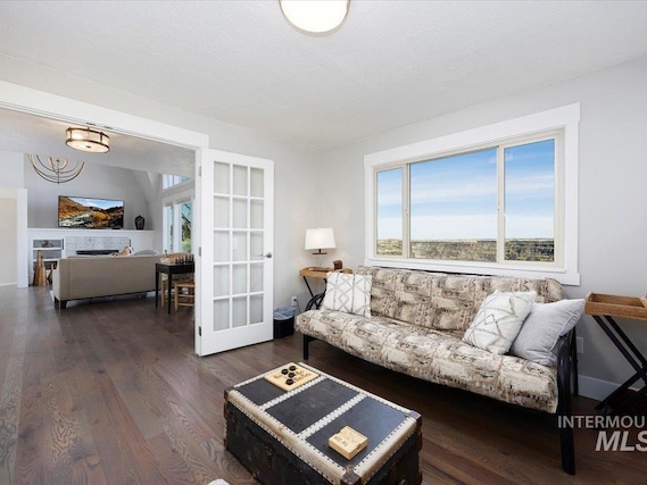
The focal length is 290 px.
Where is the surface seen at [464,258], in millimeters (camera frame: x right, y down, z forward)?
(1406, 156, 2854)

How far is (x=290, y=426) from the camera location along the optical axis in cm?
125

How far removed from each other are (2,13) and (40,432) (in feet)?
7.89

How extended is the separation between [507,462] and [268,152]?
346 centimetres

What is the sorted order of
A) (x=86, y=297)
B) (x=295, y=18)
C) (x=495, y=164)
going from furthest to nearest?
(x=86, y=297), (x=495, y=164), (x=295, y=18)

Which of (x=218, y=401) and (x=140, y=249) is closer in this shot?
(x=218, y=401)

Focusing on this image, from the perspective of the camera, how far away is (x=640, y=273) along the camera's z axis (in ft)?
6.32

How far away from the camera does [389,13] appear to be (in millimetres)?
1583

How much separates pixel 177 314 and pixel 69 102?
3279 mm

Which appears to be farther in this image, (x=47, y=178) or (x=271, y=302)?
(x=47, y=178)

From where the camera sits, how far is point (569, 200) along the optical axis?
2.18 metres

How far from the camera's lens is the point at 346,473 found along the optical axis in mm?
999

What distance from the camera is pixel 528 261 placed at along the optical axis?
2451 millimetres

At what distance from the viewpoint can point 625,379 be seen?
1.98 metres

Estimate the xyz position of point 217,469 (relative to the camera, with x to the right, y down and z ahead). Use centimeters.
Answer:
(-53, 115, 151)

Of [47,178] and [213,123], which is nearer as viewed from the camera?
[213,123]

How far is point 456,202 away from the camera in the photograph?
9.60 ft

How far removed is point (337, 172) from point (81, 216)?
9448 millimetres

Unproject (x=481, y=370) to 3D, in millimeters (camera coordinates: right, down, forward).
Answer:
(916, 741, 1656)

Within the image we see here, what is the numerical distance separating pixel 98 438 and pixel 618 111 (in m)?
3.98

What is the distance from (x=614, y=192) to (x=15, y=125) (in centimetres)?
541

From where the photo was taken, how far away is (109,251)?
9.64m

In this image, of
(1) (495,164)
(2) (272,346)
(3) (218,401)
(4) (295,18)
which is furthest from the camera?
(2) (272,346)
